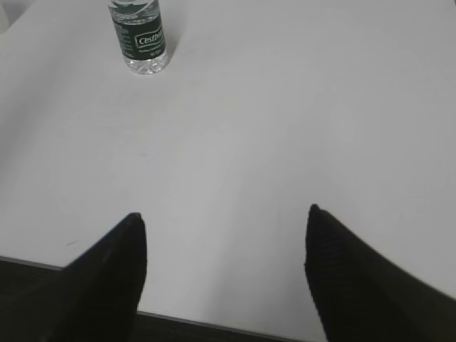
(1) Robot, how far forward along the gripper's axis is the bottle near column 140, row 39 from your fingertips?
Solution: Estimated 36.6 centimetres.
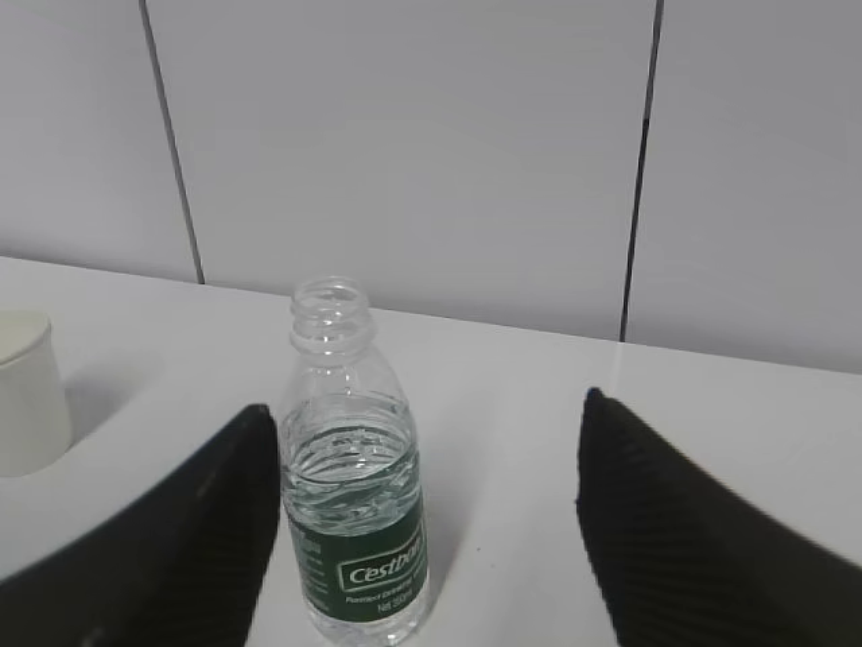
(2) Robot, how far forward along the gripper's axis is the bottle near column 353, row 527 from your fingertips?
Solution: Estimated 10.7 centimetres.
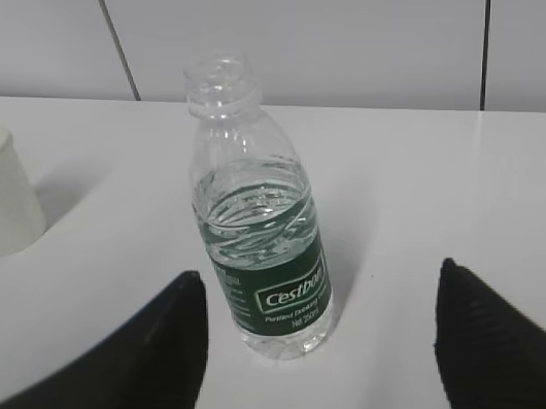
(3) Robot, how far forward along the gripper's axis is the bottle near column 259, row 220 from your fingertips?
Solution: Estimated 11.2 centimetres.
